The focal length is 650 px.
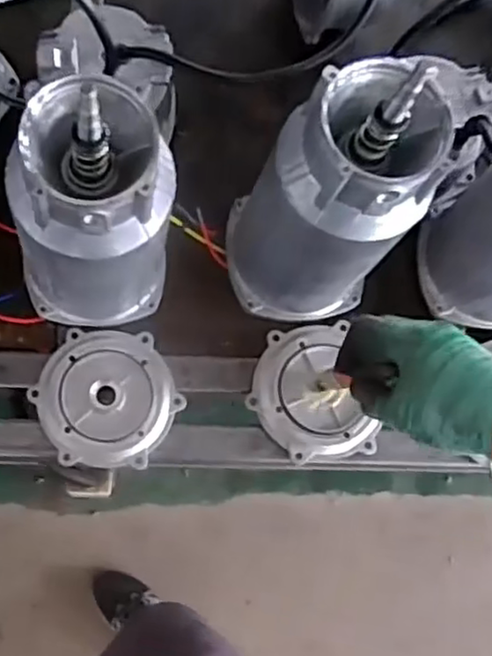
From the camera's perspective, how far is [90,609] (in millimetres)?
1231

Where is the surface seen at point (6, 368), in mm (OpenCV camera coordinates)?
(-229, 40, 592)

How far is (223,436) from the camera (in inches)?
23.90

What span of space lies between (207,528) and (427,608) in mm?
511

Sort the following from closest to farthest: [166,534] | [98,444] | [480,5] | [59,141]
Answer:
[59,141], [98,444], [480,5], [166,534]

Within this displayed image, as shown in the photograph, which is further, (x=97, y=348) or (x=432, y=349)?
(x=97, y=348)

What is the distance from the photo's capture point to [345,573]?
1.420m

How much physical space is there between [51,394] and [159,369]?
10.3 centimetres

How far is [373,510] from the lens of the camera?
145.9 centimetres

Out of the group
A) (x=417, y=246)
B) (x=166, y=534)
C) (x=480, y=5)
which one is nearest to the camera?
(x=417, y=246)

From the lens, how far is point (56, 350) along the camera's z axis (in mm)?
587

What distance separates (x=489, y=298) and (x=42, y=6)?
1.679ft

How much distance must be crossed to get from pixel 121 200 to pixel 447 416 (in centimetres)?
26.0

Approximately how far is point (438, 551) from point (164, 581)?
0.608 m

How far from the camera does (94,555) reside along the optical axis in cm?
127.8

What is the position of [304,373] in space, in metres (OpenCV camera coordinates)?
(0.052, 0.047, 0.613)

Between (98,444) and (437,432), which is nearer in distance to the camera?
(437,432)

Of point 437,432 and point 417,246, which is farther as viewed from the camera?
point 417,246

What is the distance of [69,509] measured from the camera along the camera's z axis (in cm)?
129.9

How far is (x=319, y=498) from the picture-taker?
56.96 inches

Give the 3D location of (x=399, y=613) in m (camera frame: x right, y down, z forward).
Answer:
(0.333, 0.631, 1.402)

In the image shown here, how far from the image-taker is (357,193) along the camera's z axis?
0.475m

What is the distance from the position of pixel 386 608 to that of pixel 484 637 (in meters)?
0.200
